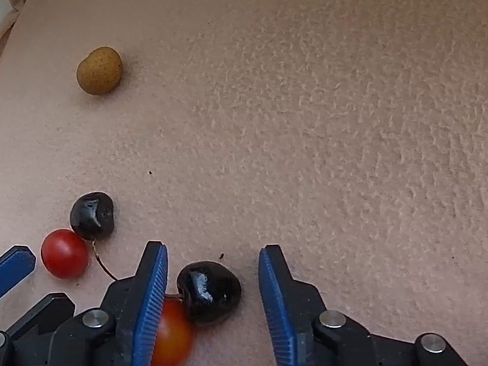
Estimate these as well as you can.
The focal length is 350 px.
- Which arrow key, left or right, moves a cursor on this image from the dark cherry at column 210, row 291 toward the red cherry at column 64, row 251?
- Left
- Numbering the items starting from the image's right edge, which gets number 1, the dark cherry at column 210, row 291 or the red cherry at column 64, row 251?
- The dark cherry
